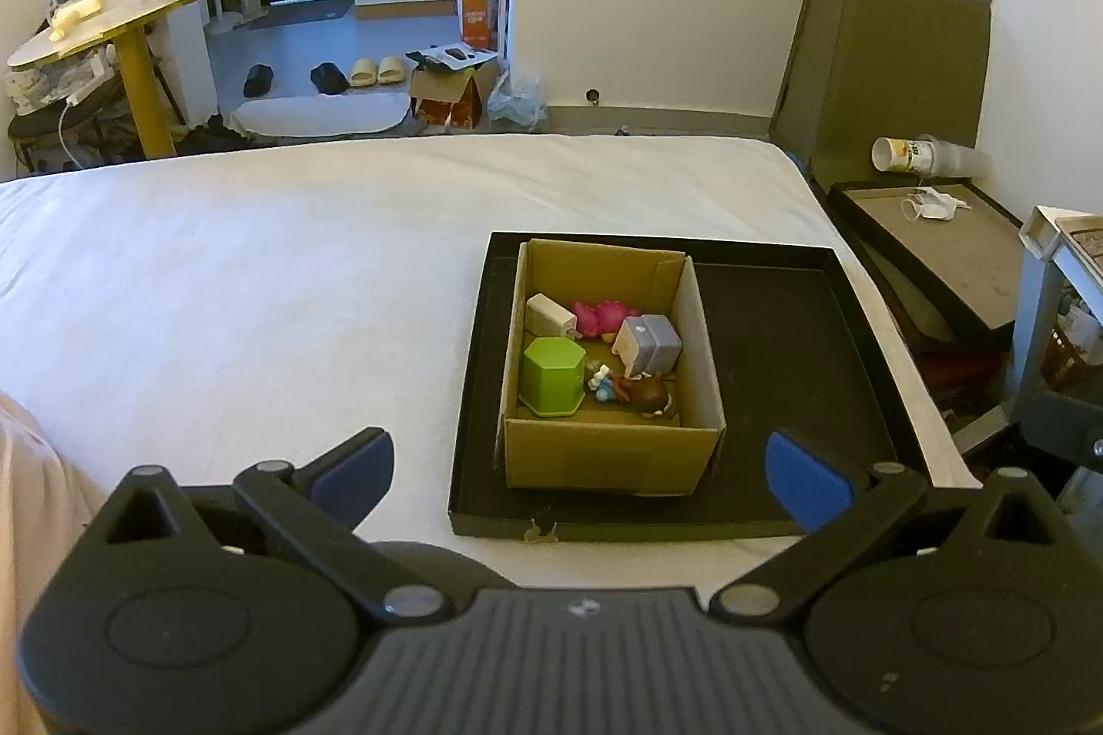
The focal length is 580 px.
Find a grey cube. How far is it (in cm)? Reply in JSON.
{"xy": [652, 345], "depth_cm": 46.4}
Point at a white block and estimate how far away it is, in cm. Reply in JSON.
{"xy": [547, 313], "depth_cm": 49.4}
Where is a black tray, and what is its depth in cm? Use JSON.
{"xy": [791, 367], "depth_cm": 53.0}
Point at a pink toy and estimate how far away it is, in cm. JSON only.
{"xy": [604, 317], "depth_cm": 50.6}
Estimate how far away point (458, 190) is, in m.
0.697
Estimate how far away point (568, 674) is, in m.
0.048
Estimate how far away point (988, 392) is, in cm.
78.8
